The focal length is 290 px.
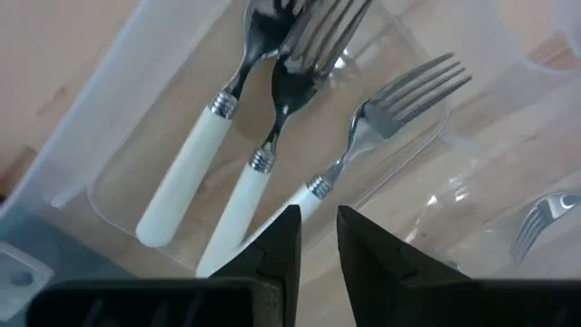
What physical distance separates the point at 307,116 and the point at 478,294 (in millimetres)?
120

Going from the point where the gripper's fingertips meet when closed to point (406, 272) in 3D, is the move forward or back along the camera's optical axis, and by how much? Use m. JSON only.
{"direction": "back", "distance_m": 0.049}

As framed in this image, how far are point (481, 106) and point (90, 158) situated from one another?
20.4cm

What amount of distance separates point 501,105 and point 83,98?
209mm

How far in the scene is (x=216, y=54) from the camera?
0.430 ft

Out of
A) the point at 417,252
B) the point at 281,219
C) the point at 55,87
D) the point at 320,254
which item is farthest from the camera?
the point at 320,254

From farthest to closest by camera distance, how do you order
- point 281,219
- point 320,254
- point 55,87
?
point 320,254 > point 55,87 > point 281,219

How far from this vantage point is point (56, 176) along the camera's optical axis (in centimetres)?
14.9

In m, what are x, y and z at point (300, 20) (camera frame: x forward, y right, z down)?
(0.123, 0.003, -0.061)

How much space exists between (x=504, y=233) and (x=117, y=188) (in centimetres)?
24.1

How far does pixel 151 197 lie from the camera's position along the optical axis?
15.9cm

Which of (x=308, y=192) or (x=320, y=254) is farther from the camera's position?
(x=320, y=254)

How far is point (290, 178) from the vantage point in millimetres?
162

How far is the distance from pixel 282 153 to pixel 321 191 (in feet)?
0.09

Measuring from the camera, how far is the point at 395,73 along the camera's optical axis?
0.14 m

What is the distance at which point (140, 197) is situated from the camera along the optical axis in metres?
0.16

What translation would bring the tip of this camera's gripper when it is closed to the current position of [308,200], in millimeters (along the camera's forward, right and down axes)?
(45, -2, -1)

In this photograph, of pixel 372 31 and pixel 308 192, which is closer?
pixel 372 31

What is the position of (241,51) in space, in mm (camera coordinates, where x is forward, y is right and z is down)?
(131, -23, -51)

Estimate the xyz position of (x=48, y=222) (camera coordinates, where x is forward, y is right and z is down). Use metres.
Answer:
(0.160, -0.134, 0.031)

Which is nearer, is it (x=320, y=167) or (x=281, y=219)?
(x=281, y=219)

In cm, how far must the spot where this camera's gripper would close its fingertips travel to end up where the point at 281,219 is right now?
2.4

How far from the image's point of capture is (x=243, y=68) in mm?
129

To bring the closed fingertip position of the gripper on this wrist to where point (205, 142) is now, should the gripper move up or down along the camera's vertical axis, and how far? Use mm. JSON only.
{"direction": "up", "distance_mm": 30}

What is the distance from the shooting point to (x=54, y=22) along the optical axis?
0.12m

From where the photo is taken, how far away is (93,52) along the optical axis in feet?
0.41

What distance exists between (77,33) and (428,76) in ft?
0.52
